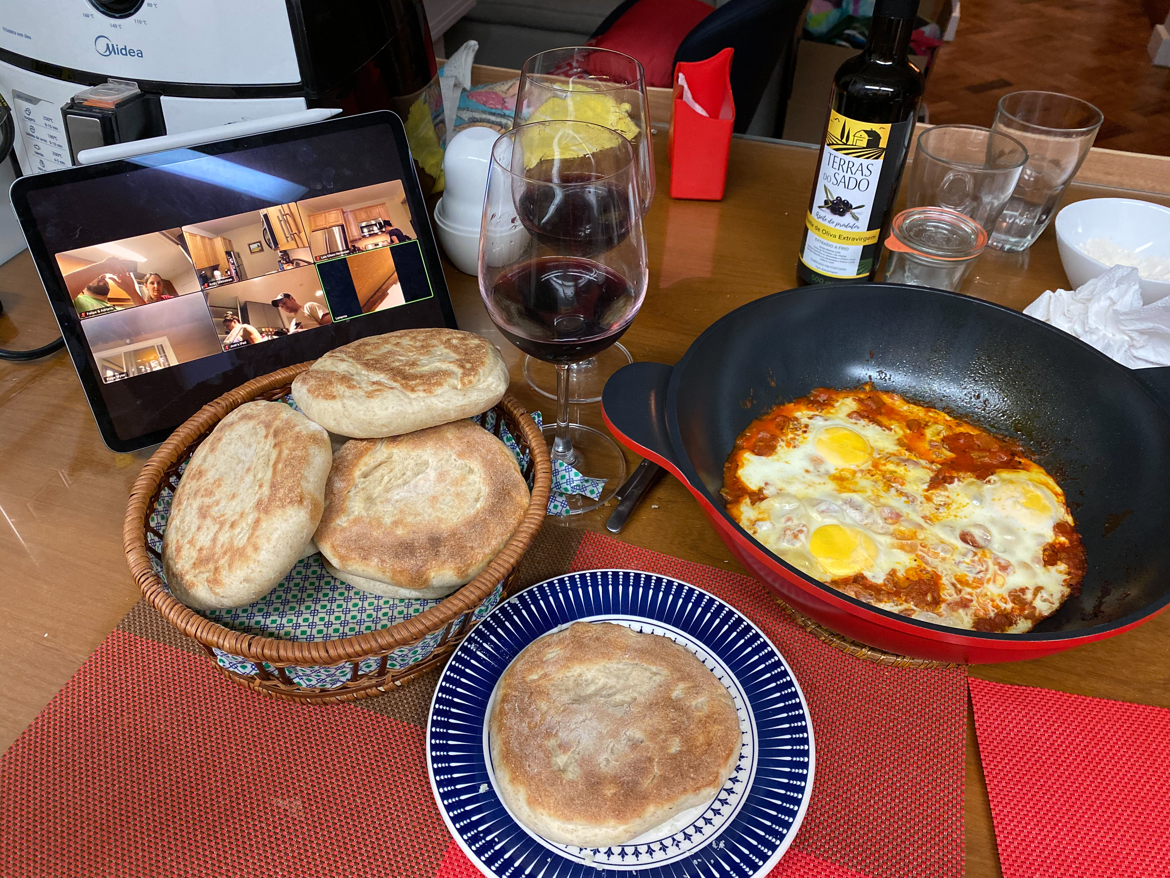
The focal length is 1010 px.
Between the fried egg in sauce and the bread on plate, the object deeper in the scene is the fried egg in sauce.
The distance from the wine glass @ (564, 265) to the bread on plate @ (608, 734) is 26.5 cm.
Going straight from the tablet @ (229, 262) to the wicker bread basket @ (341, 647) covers 29.0 cm.
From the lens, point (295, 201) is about 65.0 cm away.
